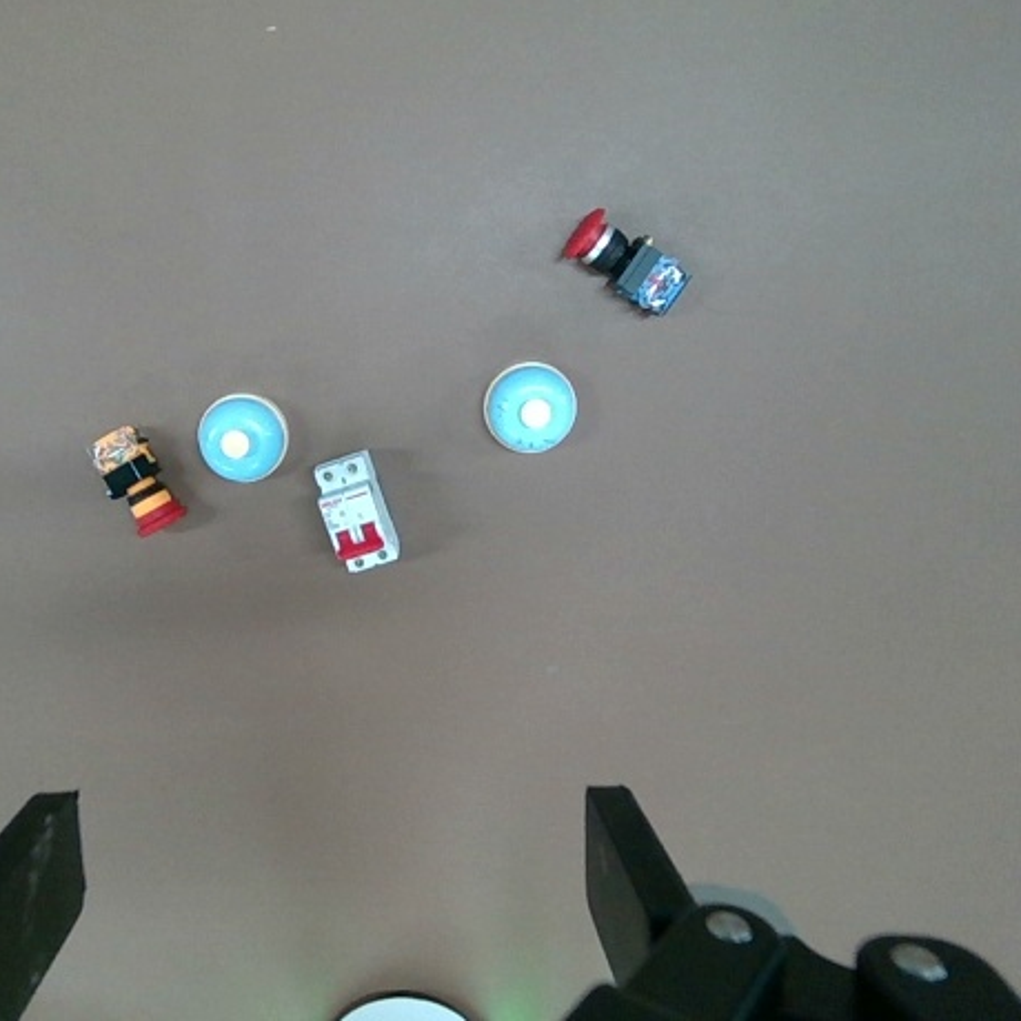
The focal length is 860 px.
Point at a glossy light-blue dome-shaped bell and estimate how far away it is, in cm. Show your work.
Pixel: (243, 433)
Endpoints: (198, 438), (287, 438)
Span in pixels = 287 - 198 = 89 px
Physical span ≈ 6.1 cm
Depth = focal length × physical span / span in pixels = 860 × 6.1 / 89 = 58.9 cm
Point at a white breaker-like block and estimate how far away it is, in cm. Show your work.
Pixel: (351, 500)
Endpoints: (337, 460), (372, 564)
Span in pixels = √((372 - 337)² + (564 - 460)²) = 110 px
Physical span ≈ 7.4 cm
Depth = focal length × physical span / span in pixels = 860 × 7.4 / 110 = 57.9 cm
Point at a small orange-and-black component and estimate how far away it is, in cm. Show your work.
Pixel: (125, 460)
Endpoints: (108, 433), (161, 528)
Span in pixels = √((161 - 108)² + (528 - 433)²) = 109 px
Physical span ≈ 7.6 cm
Depth = focal length × physical span / span in pixels = 860 × 7.6 / 109 = 60.0 cm
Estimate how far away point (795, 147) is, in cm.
56.8
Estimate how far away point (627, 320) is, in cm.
59.6
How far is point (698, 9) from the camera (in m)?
0.554
